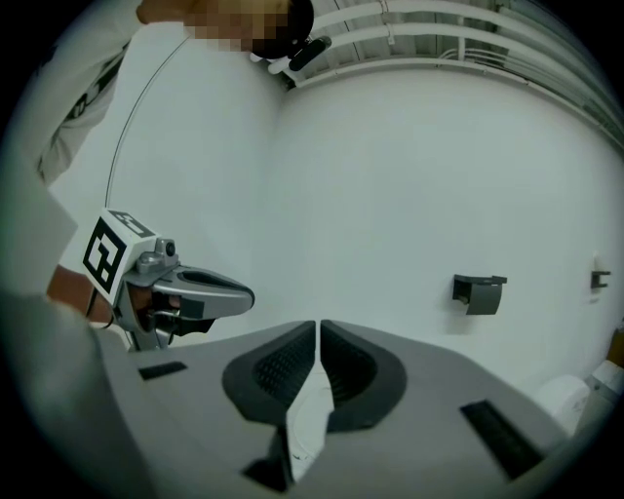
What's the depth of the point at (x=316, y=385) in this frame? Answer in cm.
35
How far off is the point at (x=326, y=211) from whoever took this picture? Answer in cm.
69
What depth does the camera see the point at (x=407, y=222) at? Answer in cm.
53
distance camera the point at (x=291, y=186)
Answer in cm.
80
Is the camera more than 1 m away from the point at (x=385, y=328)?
No.
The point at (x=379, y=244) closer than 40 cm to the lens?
No.
